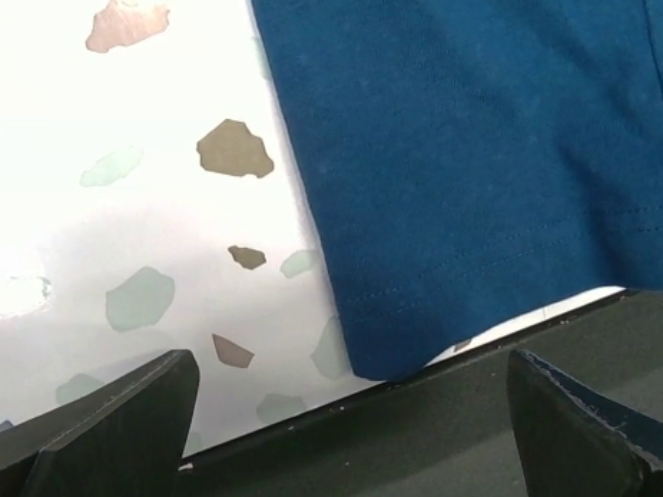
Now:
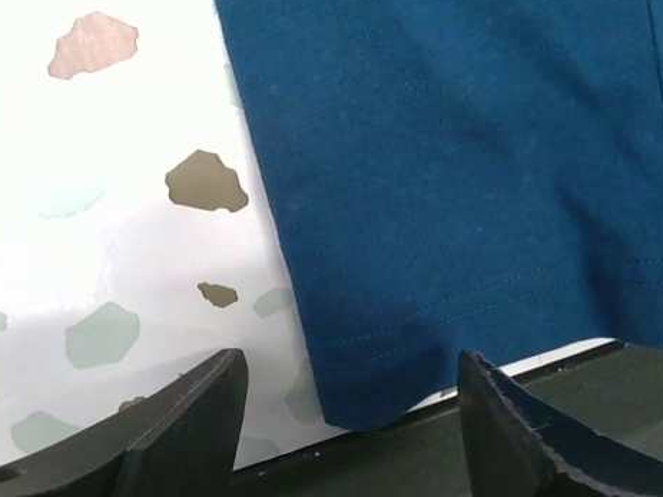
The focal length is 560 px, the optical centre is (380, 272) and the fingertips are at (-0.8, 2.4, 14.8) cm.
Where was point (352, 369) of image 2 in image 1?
[379, 322]
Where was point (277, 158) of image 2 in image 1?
[306, 123]
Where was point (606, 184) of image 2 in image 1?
[605, 141]
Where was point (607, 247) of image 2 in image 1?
[608, 200]
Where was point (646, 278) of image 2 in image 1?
[645, 226]
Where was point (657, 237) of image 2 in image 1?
[654, 187]
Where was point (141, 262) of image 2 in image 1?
[174, 227]
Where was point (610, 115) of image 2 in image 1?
[606, 77]
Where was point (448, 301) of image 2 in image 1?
[464, 256]
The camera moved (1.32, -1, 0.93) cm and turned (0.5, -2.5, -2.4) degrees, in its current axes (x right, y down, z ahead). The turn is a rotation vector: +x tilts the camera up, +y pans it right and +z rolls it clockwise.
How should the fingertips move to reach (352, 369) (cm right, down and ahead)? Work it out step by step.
Same point in image 1: (379, 322)
Lens distortion: small
Corrected for the turn = (379, 322) rotated by (-0.5, 2.5, 2.4) degrees = (401, 327)
Disparity in x = 401 - 352 = 49 px
Pixels from centre = 401 - 380 = 21 px
Depth = (focal length * move right - pixels from centre * move ahead) / disparity = (560 * 1.32 - 21 * 0.93) / 49 = (739.2 - 19.53) / 49 = 719.67 / 49 = 14.7 cm
Right of the camera = (x - centre x) * depth / focal length = (352 - 380) * 14.7 / 560 = -0.7 cm
Down from the camera = (y - centre y) * depth / focal length = (369 - 272) * 14.7 / 560 = 2.5 cm
Offset = (right, down, depth) - fingertips = (-0.7, 2.5, 14.7) - (-0.8, 2.4, 14.8) = (0.1, 0.1, -0.1) cm
Is that point where the fingertips would close? yes
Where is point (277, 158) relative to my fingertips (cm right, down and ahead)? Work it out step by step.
Same point in image 1: (306, 123)
Lens distortion: small
Corrected for the turn = (306, 123) rotated by (-0.5, 2.5, 2.4) degrees = (337, 126)
Disparity in x = 337 - 277 = 60 px
Pixels from centre = 337 - 380 = -43 px
Depth = (focal length * move right - pixels from centre * move ahead) / disparity = (560 * 1.32 - (-43) * 0.93) / 60 = (739.2 - (-39.99)) / 60 = 779.19 / 60 = 13.0 cm
Right of the camera = (x - centre x) * depth / focal length = (277 - 380) * 13.0 / 560 = -2.4 cm
Down from the camera = (y - centre y) * depth / focal length = (158 - 272) * 13.0 / 560 = -2.6 cm
Offset = (right, down, depth) - fingertips = (-2.4, -2.6, 13.0) - (-0.8, 2.4, 14.8) = (-1.6, -5.0, -1.8) cm
Is that point where the fingertips would close? no
